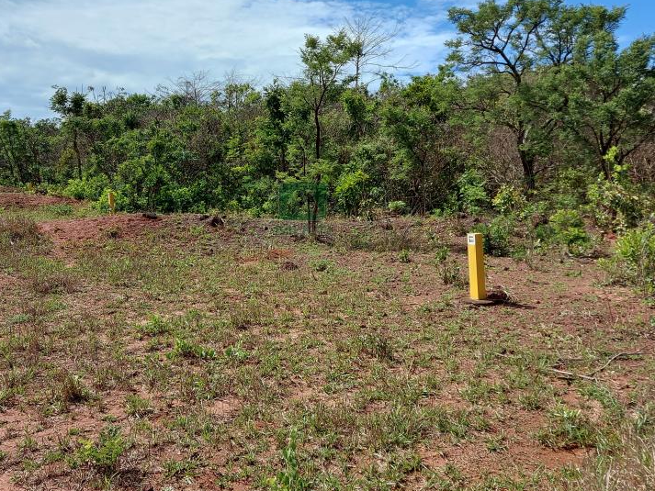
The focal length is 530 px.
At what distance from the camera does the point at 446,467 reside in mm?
3450

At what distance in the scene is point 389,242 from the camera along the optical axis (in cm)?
1118

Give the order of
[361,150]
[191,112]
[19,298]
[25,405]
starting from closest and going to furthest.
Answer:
[25,405] → [19,298] → [361,150] → [191,112]

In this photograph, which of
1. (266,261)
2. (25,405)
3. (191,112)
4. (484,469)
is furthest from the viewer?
(191,112)

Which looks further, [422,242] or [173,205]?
[173,205]

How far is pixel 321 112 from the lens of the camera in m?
17.4

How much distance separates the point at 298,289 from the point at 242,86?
52.4 feet

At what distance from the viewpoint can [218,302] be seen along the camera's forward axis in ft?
23.7

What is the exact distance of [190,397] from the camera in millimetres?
4395

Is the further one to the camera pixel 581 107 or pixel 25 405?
pixel 581 107

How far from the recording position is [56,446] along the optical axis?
3637mm

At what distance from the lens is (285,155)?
17.5 m

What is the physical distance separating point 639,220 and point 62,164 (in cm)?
2435

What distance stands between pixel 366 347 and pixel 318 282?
3007mm

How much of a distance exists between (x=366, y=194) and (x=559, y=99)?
5.70 metres

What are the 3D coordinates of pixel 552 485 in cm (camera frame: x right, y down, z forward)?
(126, 135, 317)

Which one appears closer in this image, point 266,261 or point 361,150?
point 266,261

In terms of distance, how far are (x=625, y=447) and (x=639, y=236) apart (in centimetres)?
410

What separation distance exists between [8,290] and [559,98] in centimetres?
1226

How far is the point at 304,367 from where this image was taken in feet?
16.4

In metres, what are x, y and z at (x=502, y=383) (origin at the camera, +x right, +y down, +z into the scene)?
(1.46, 1.15, 4.66)

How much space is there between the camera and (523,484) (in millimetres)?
3249

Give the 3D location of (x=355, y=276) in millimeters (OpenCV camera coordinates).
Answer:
(435, 489, 8672)
